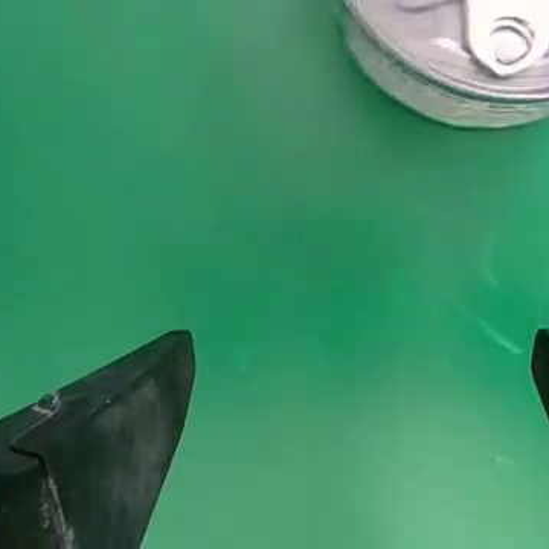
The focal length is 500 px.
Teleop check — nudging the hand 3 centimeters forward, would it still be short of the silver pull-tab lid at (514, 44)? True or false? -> false
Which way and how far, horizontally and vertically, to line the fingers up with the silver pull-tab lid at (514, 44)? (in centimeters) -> right: 2.9 centimeters and up: 6.5 centimeters
